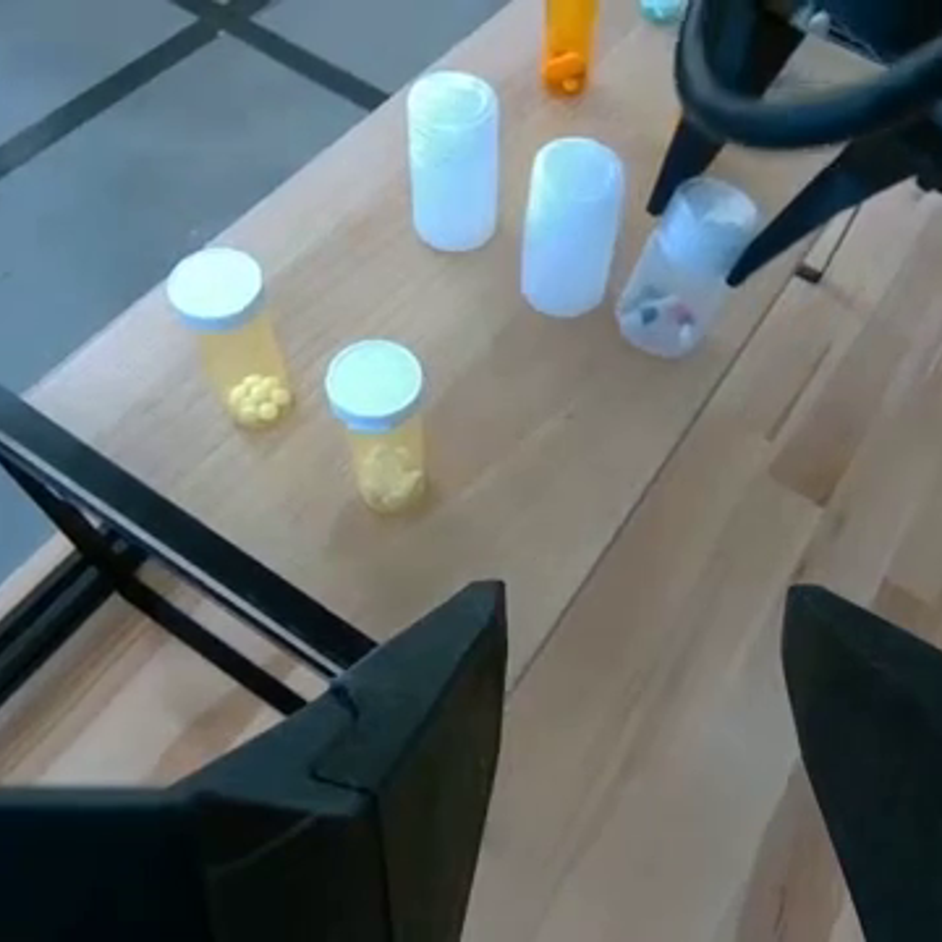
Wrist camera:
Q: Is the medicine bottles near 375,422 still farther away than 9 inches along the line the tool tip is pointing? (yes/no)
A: no
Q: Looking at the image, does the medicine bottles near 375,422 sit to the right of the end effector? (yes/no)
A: no
